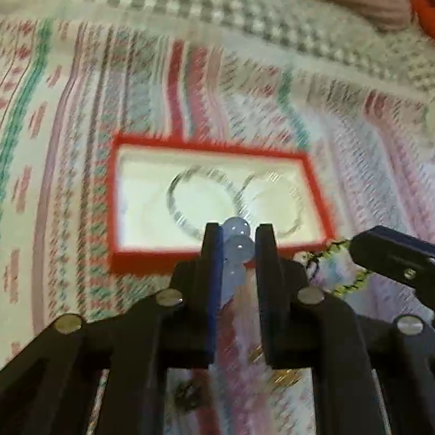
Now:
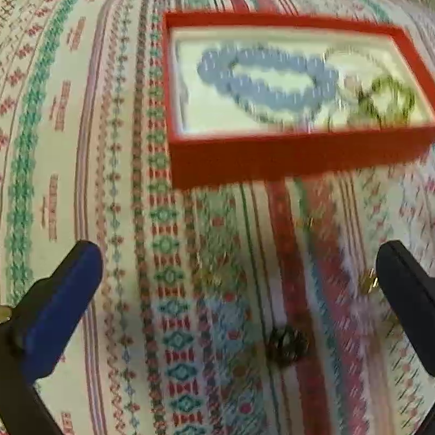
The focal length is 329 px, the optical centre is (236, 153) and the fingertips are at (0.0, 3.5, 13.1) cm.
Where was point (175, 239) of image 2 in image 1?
[109, 312]
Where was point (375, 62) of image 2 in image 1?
[282, 184]
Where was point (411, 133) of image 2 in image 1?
[299, 249]
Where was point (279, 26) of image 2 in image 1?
[207, 151]
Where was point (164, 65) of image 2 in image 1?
[109, 170]
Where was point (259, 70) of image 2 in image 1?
[186, 190]
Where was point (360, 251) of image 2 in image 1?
[250, 331]
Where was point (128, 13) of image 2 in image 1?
[82, 107]
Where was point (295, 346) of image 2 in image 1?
[196, 396]
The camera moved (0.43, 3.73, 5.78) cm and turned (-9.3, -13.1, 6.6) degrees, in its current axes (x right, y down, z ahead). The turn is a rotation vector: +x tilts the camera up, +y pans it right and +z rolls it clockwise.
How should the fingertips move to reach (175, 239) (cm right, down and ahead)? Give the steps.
Match in image 1: (109, 312)
Lens distortion: too large to triangulate
Depth ~ 17.1 cm
Right of the camera ~ -3.3 cm
Down from the camera ~ 4.6 cm
Offset = (right, down, depth) - fingertips = (-3.3, 4.6, 17.1) - (0.0, 3.5, 13.1) = (-3.3, 1.1, 4.0) cm
Is that point where the fingertips would close? no
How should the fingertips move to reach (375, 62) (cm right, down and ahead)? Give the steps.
Match in image 1: (282, 184)
Lens distortion: too large to triangulate
Depth ~ 21.1 cm
Right of the camera ~ 9.8 cm
Down from the camera ~ -6.5 cm
Offset = (right, down, depth) - fingertips = (9.8, -6.5, 21.1) - (0.0, 3.5, 13.1) = (9.8, -10.0, 8.0) cm
Is that point where the fingertips would close? no
